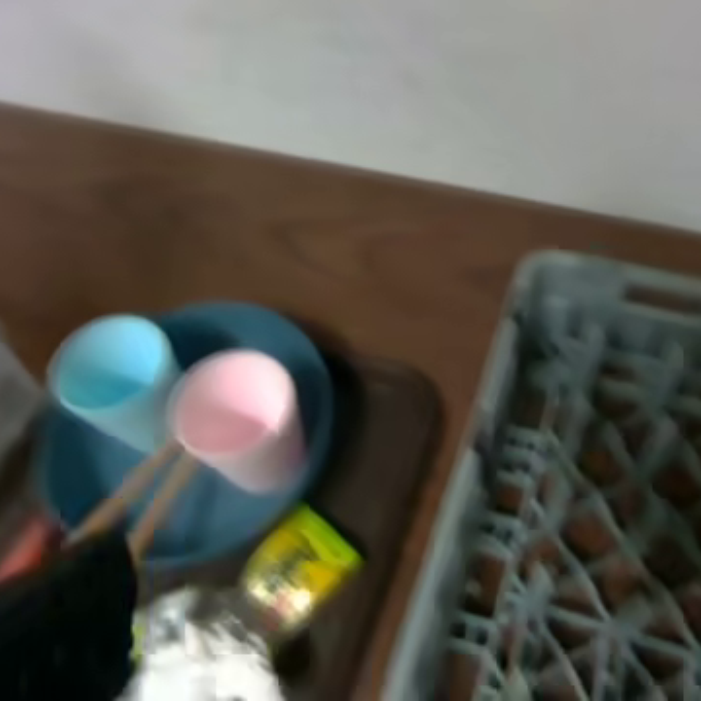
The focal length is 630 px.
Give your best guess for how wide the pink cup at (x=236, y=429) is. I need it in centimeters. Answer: about 8.0 centimeters
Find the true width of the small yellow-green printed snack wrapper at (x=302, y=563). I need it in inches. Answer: about 2.7 inches
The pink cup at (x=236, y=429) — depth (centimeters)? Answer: about 42.0 centimeters
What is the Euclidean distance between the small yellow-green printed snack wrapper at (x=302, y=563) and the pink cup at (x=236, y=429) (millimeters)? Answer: about 99 millimeters
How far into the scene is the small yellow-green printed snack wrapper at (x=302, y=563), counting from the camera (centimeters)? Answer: about 41.8 centimeters
